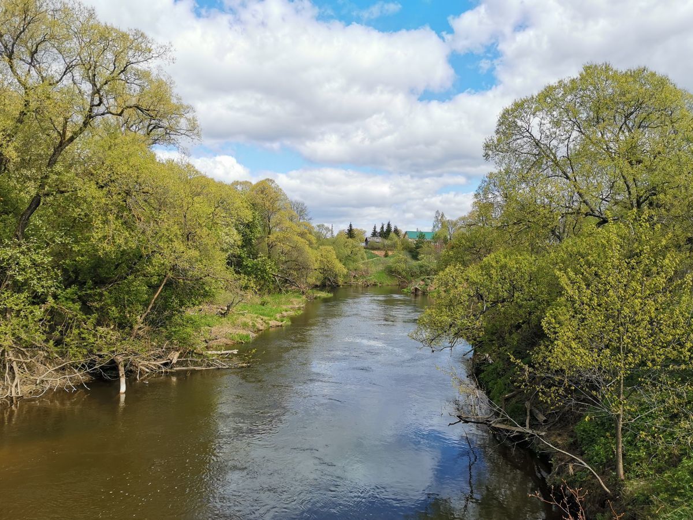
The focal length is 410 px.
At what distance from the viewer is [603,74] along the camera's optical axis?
19.2m

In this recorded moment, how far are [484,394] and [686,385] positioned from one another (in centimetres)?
628

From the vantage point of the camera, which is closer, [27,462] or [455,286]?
[27,462]

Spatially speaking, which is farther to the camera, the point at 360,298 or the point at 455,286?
the point at 360,298

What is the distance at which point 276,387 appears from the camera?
66.4ft

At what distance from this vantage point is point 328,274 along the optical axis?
70.9 meters

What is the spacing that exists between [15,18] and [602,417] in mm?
25090

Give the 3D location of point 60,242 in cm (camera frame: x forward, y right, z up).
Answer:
(1749, -1218, 75)

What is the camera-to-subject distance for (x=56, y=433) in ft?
47.0

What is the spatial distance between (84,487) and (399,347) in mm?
20713

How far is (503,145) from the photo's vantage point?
22.7 m

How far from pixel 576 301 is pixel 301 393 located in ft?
42.8

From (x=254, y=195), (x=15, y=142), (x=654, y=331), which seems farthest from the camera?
(x=254, y=195)

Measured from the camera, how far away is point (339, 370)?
2348cm

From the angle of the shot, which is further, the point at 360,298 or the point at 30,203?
the point at 360,298

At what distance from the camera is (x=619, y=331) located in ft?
31.8

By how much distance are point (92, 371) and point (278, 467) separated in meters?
12.3

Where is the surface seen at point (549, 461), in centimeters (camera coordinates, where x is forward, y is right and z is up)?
(1307, 638, -633)

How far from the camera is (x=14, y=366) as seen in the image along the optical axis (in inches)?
655

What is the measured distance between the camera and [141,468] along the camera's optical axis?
12438 millimetres

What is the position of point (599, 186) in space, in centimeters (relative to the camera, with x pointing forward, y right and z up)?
(1824, 1109, 322)

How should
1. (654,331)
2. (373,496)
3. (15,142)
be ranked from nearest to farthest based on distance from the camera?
(654,331) < (373,496) < (15,142)

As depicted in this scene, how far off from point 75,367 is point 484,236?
22.5m
